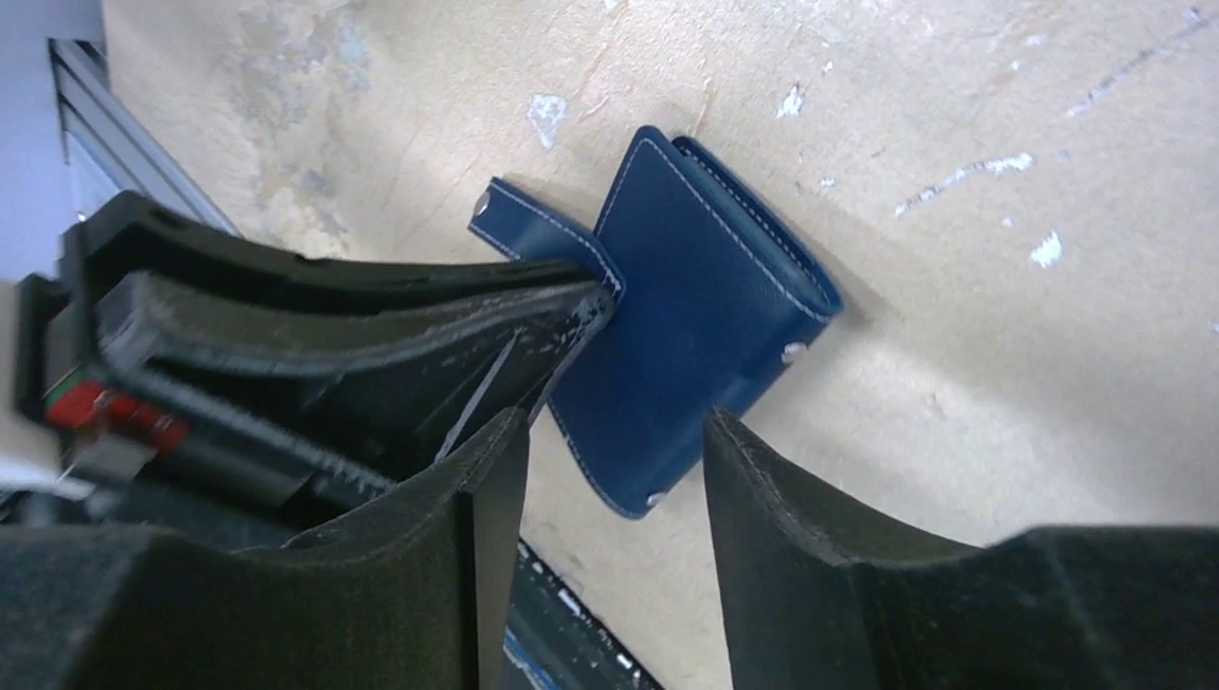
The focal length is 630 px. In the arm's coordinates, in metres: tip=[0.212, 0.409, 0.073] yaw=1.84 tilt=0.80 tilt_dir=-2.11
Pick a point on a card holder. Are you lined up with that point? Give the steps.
Card holder: at (718, 283)
Going straight down, the gripper lands at: (690, 372)
Gap right in the picture: about 0.006 m
Gap up in the picture: about 0.026 m
Picture right, in the arm's axes = (cos(yaw), sin(yaw)) = (cos(1.84), sin(1.84)) = (-0.266, 0.964)
Picture up, in the arm's axes = (-sin(yaw), cos(yaw)) = (-0.964, -0.266)
Move = gap right * picture right + gap up * picture up = 0.006 * (-0.266, 0.964) + 0.026 * (-0.964, -0.266) = (-0.027, -0.001) m
Goal = tip + move = (0.212, 0.409) + (-0.027, -0.001) = (0.185, 0.408) m
Length of the move = sqrt((-0.027)^2 + (-0.001)^2) = 0.027 m
Lined up (within 0.02 m)? 0.027 >= 0.02, so no
